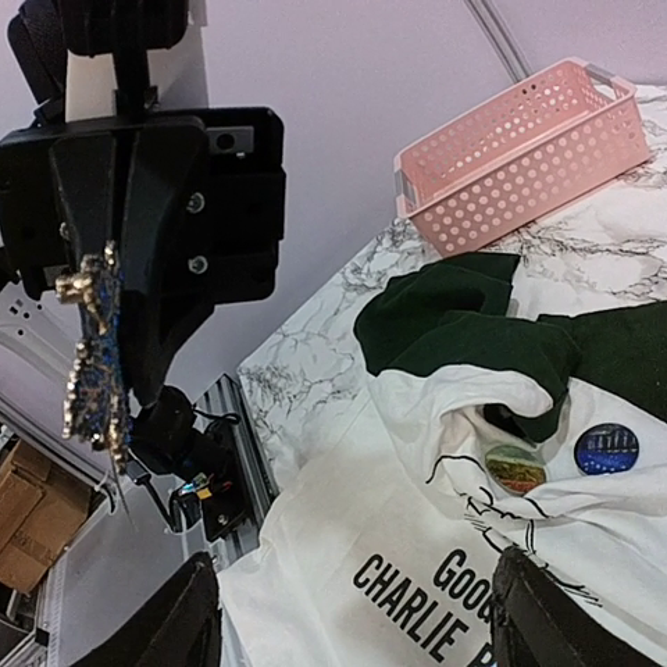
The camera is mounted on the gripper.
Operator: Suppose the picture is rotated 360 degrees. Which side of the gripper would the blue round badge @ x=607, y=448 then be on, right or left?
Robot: right
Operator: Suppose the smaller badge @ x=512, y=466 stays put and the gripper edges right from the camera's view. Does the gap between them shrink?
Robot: yes
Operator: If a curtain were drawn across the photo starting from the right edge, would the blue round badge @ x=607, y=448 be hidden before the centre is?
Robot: yes
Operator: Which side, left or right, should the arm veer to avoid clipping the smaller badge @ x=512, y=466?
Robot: left
